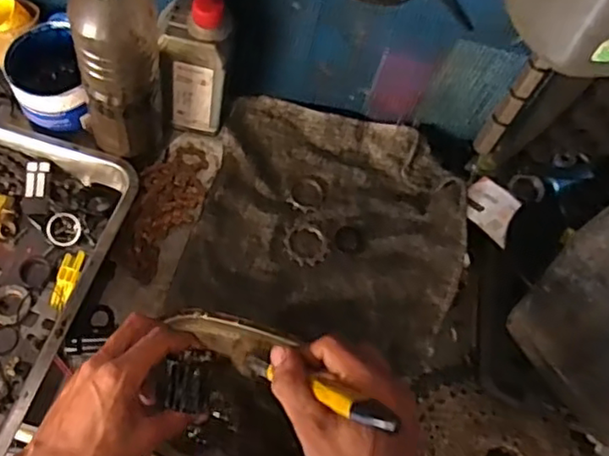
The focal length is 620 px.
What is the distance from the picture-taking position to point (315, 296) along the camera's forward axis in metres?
0.650

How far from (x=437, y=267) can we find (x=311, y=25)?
0.279 metres

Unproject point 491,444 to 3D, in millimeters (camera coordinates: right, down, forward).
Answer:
(158, 189, 574)

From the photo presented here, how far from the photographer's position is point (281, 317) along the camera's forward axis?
631 millimetres

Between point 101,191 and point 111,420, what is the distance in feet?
1.054

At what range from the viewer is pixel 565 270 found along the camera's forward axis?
0.516 meters

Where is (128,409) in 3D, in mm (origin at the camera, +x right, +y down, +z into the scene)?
(-124, 128, 423)

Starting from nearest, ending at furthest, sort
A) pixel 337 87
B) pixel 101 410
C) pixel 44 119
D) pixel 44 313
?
pixel 101 410 < pixel 44 313 < pixel 44 119 < pixel 337 87

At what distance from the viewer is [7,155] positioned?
2.126 ft

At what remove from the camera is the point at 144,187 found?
2.205 ft

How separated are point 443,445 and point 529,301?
145mm

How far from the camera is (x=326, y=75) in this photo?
0.701 meters

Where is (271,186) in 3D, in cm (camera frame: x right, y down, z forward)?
(-3.9, -4.6, 69.9)

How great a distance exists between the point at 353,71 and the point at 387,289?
234 millimetres

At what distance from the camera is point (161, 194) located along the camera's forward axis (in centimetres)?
67.5

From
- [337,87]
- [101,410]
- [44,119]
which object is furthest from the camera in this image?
[337,87]

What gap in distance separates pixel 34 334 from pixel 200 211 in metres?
0.217

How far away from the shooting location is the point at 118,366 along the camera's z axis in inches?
16.74

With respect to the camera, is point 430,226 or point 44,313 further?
point 430,226

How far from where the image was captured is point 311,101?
72.9 centimetres

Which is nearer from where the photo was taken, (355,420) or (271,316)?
(355,420)

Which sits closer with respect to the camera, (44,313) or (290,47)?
(44,313)

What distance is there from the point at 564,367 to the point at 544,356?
0.068 ft
